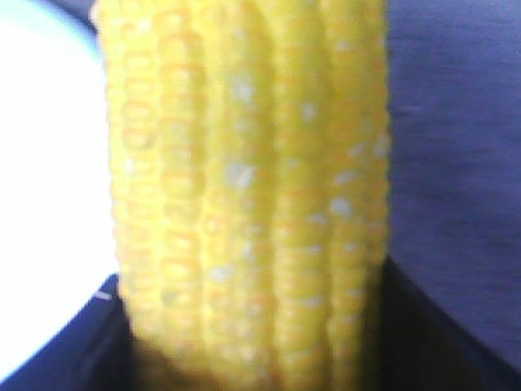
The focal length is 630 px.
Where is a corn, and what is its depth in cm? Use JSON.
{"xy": [245, 147], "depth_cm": 8.4}
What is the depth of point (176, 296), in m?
0.087
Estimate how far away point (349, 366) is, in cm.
8.0
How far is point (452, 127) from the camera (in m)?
0.237
